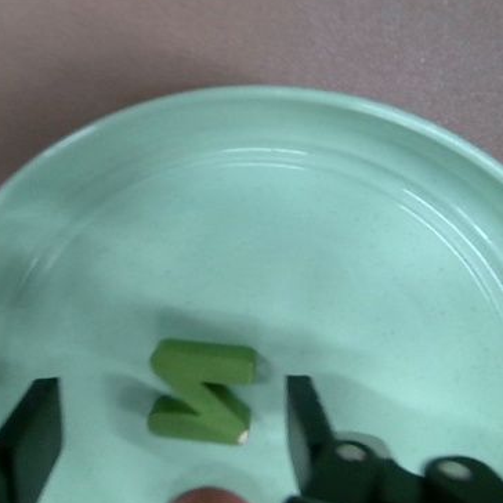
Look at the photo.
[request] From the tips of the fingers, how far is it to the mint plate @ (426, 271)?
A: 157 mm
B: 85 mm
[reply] B: 85 mm
